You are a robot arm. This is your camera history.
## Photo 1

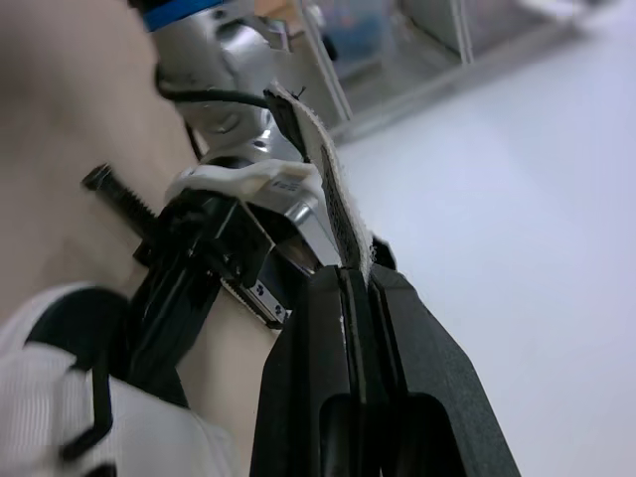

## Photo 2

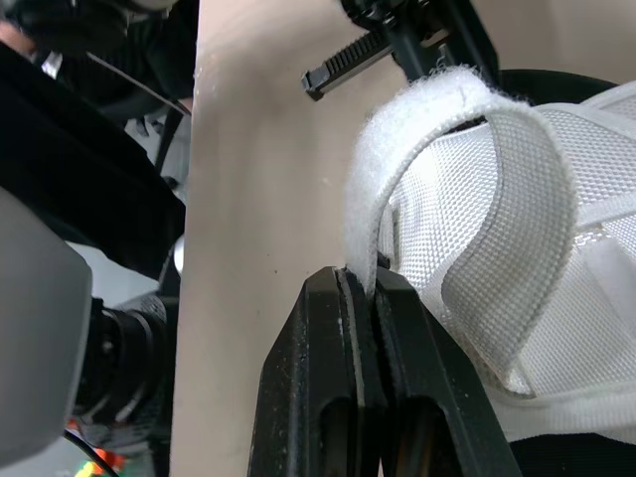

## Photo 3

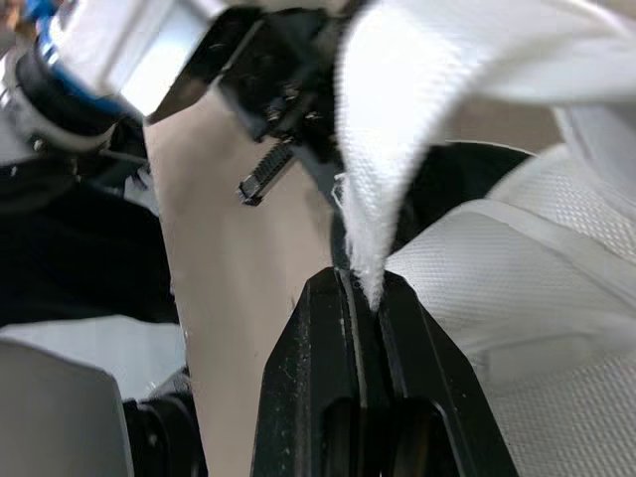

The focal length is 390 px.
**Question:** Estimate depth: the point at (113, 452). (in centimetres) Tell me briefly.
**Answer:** 28.7 cm, roughly.

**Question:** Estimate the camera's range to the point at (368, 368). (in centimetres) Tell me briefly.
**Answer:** That's 6.2 cm.

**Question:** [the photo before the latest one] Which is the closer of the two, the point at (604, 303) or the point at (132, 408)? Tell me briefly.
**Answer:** The point at (604, 303) is closer to the camera.

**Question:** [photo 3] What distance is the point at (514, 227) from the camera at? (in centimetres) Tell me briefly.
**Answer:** About 11.4 cm.

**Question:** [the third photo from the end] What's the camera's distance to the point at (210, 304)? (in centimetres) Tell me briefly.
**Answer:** Estimated at 18.6 cm.

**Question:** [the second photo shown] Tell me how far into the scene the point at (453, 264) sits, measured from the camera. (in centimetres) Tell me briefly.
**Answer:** Looks like 9.3 cm.

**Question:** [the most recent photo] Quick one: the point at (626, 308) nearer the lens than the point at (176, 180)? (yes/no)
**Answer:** Yes

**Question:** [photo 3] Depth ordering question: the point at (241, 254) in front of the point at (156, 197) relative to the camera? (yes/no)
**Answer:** Yes

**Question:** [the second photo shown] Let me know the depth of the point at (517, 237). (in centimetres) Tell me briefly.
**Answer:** About 7.7 cm.

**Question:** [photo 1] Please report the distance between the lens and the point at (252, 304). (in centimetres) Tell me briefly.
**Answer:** Looks like 20.9 cm.

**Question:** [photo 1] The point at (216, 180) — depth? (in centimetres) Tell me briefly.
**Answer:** Looks like 17.1 cm.

